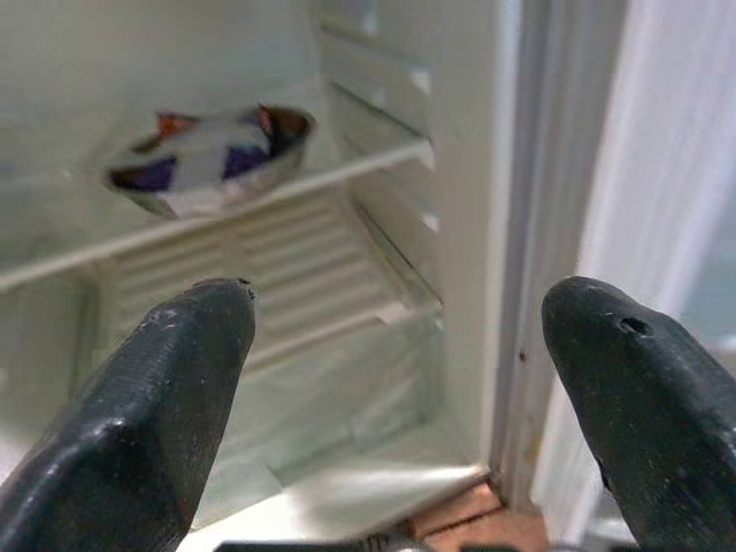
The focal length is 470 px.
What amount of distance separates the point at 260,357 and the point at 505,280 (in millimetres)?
235

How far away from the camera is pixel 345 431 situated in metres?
0.582

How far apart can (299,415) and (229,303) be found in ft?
1.522

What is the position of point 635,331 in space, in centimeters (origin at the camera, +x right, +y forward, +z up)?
(4.0, 7.1, -0.9)

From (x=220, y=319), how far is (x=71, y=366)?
1.598 feet

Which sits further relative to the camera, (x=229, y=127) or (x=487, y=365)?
(x=487, y=365)

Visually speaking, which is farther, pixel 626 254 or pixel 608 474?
pixel 626 254

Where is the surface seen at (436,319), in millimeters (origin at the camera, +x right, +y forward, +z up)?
(68, 507, -49)

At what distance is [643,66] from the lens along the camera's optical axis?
195 mm

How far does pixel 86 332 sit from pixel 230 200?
0.312m

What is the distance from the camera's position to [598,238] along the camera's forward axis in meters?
0.260

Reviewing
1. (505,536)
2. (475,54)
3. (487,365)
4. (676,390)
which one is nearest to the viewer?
(676,390)

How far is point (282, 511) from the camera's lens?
0.572 metres

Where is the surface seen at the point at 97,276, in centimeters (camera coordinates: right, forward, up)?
(-34.6, 58.2, -0.3)

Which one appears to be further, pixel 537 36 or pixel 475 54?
pixel 475 54

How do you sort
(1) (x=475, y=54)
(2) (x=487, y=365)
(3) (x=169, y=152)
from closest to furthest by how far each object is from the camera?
(1) (x=475, y=54) → (3) (x=169, y=152) → (2) (x=487, y=365)

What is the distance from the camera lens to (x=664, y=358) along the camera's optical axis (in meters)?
0.065

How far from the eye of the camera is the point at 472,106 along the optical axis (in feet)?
1.023

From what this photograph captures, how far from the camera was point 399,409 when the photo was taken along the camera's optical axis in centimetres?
60.2

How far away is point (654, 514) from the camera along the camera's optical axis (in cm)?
6.7

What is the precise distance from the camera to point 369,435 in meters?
0.607

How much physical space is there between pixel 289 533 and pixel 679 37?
58.9cm

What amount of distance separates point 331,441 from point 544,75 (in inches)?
18.92
